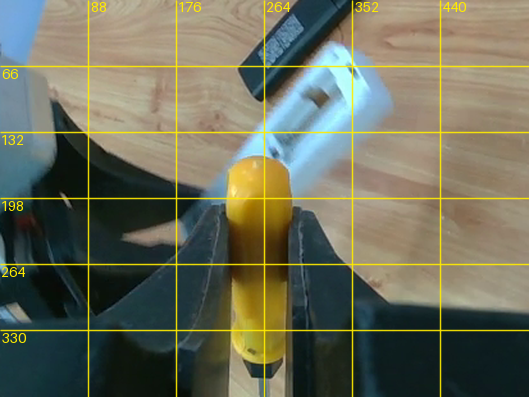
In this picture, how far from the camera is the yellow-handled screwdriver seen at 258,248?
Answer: Approximately 133 millimetres
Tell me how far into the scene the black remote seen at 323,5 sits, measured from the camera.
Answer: Approximately 374 millimetres
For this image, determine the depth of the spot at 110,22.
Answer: Approximately 596 millimetres
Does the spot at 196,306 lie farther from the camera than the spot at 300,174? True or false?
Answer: False
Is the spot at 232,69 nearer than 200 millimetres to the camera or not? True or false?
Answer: False
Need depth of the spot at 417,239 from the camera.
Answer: Approximately 321 millimetres
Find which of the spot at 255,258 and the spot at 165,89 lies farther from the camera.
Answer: The spot at 165,89
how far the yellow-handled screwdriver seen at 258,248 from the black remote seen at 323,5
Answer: Approximately 285 millimetres
